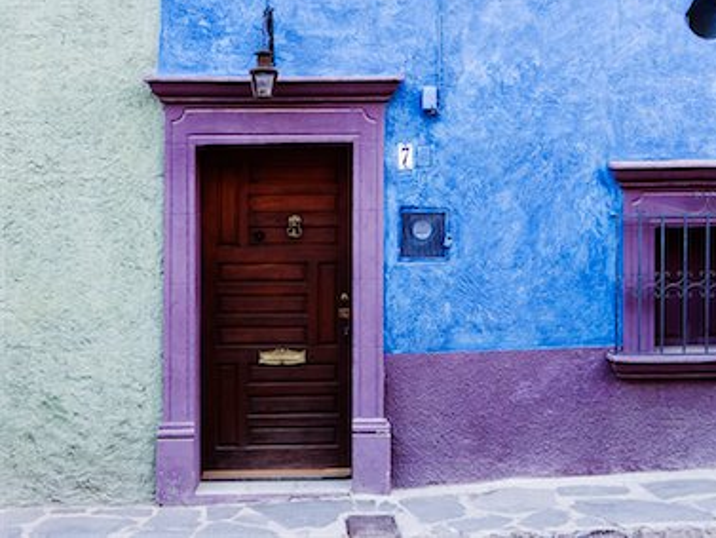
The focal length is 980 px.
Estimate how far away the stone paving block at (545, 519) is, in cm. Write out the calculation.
Edges: (520, 522), (569, 515)
Real span ≈ 30.2 cm
Apparent span = √((569 − 520)² + (522 − 515)²) = 49 px
Depth = focal length × real span ÷ apparent span = 980 × 30.2 ÷ 49 = 604.0 cm
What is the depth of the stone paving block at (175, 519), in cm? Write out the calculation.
Edges: (145, 524), (199, 523)
Real span ≈ 35.2 cm
Apparent span = √((199 − 145)² + (524 − 523)²) = 54 px
Depth = focal length × real span ÷ apparent span = 980 × 35.2 ÷ 54 = 638.8 cm
